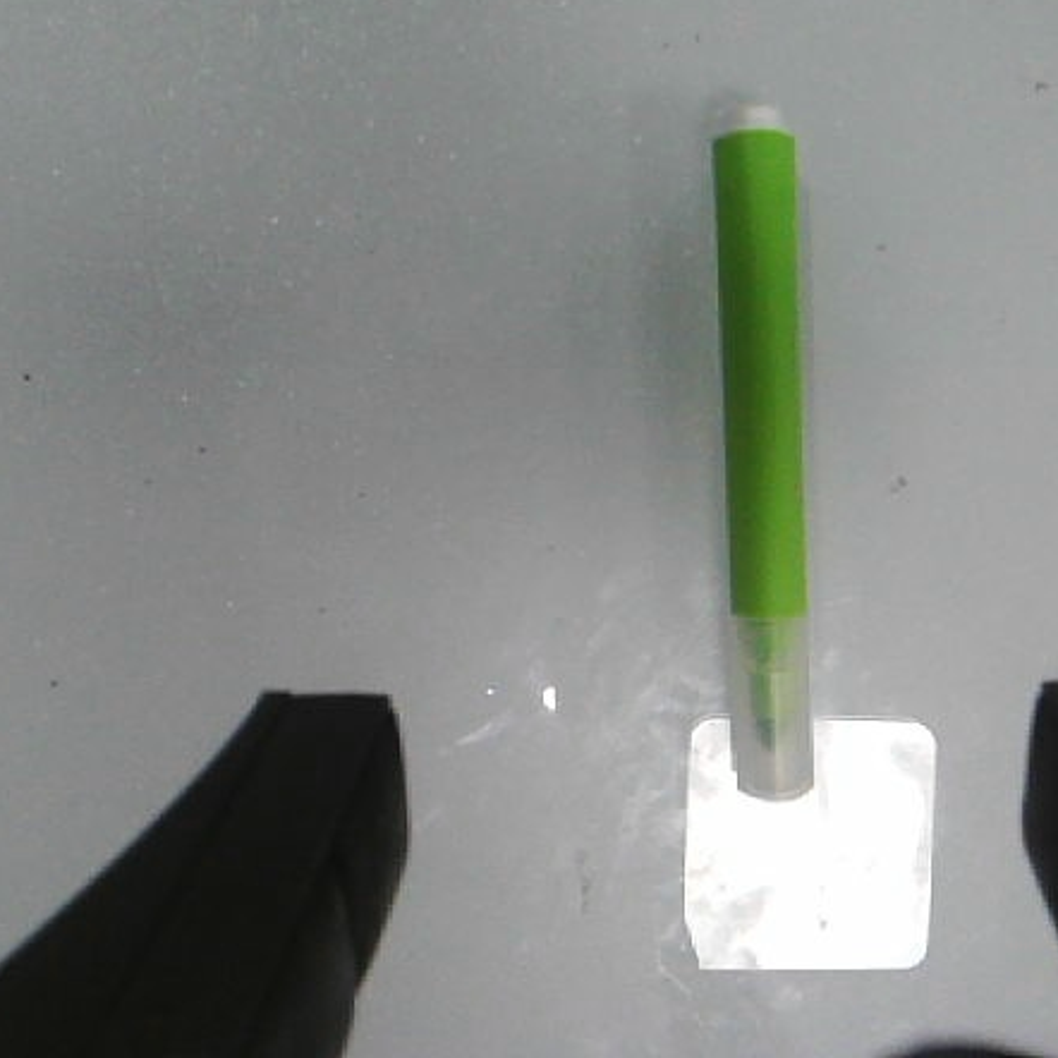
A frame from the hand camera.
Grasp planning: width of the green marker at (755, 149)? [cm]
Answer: 1.5
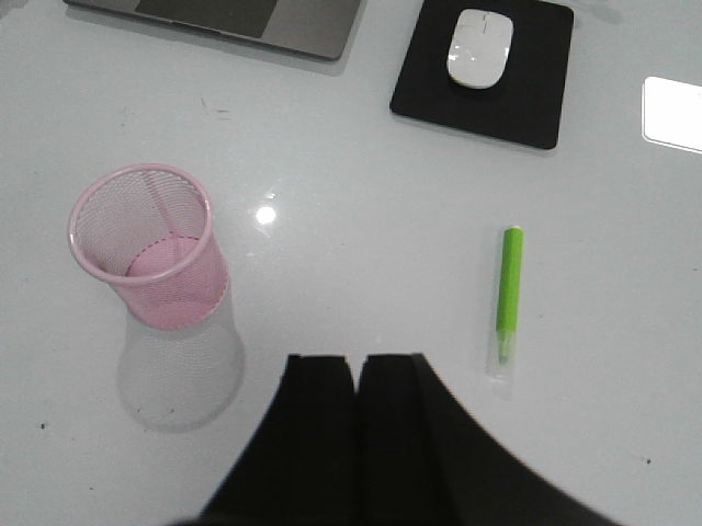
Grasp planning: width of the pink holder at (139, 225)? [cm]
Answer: 8.3
